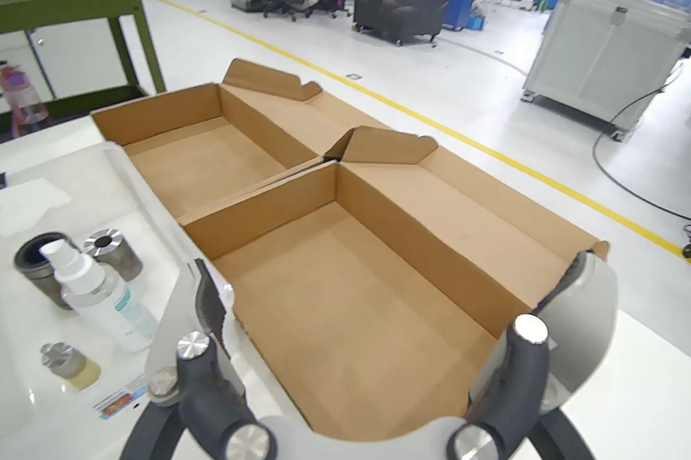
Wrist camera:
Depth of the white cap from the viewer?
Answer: Around 21.9 cm
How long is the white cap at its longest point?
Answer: Around 4.5 cm
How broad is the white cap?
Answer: Around 2.7 cm
